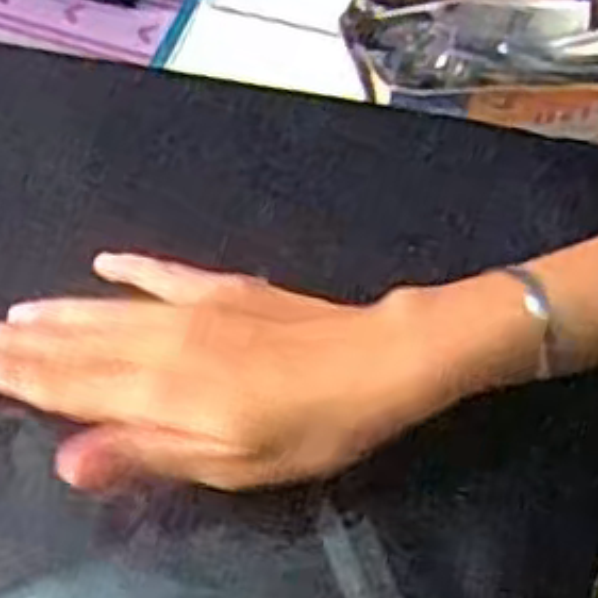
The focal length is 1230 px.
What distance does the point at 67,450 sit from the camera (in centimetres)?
43.1

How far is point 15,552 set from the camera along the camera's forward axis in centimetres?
44.1

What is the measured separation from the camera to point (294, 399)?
16.94 inches

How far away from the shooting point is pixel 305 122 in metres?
0.555

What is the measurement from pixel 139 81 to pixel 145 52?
0.329 m

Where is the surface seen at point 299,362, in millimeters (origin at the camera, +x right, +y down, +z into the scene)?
(0, 22, 435)

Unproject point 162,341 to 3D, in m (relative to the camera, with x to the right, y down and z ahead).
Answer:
(-0.051, 0.016, 0.457)

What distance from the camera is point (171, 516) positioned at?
454 millimetres

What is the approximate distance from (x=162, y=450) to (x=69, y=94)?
202 mm

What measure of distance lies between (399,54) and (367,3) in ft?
0.190

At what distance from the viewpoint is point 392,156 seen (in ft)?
1.795

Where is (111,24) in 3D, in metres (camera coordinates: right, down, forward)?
(-0.136, -0.199, 0.889)

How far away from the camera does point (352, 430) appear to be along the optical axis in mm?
429

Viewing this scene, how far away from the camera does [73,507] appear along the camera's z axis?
45.1 centimetres

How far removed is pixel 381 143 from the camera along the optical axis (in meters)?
0.551
